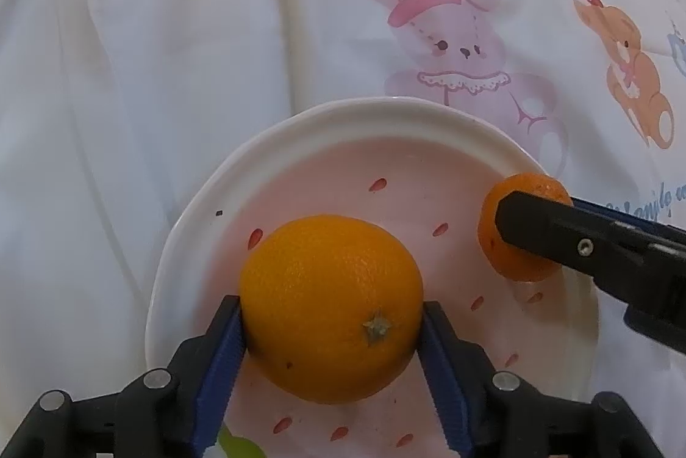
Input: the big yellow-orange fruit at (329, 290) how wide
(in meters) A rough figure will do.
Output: 0.05
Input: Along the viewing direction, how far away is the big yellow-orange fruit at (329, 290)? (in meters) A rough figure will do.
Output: 0.10
